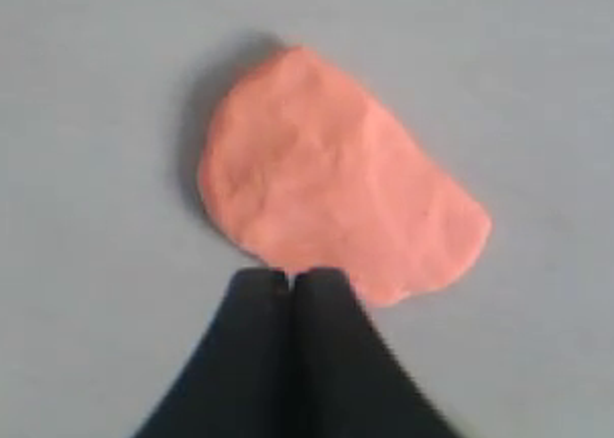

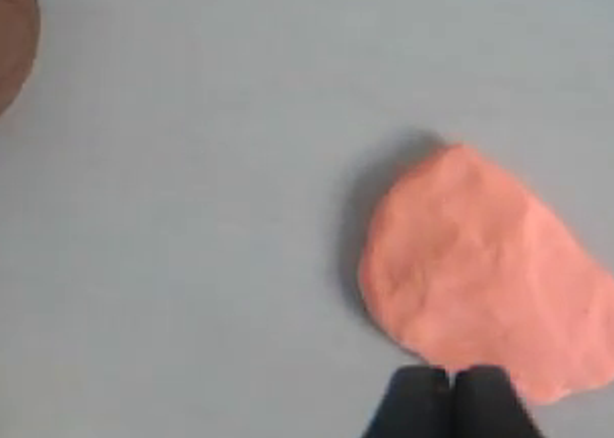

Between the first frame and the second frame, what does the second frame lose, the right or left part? right
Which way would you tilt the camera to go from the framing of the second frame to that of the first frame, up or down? down
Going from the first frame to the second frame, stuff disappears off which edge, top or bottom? bottom
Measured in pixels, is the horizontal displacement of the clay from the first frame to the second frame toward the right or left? right
